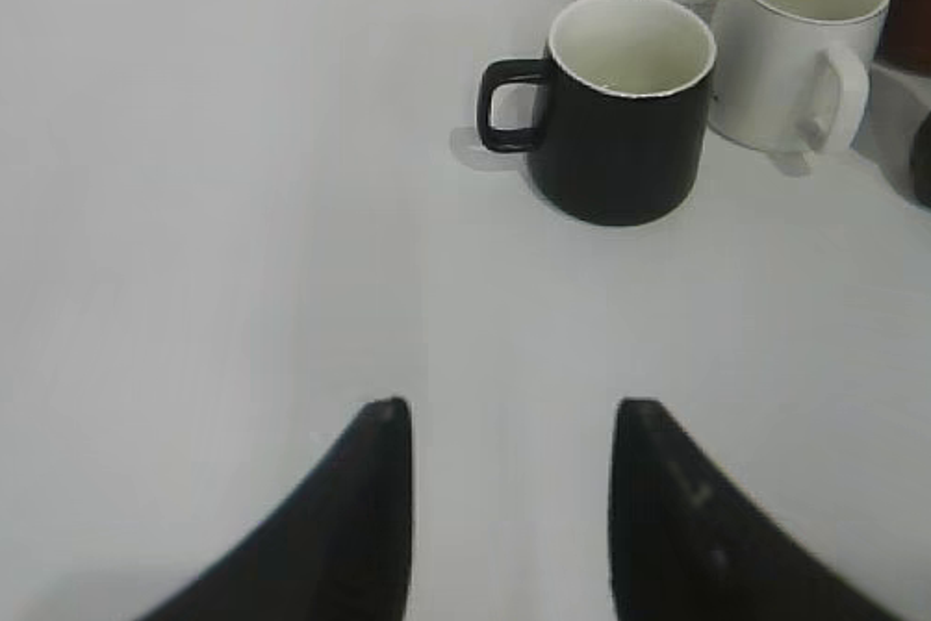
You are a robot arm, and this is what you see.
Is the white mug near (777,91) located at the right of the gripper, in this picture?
Yep.

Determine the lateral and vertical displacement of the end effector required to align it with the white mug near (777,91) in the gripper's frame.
Right: 145 millimetres / down: 34 millimetres.

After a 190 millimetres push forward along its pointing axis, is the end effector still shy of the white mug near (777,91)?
Yep.

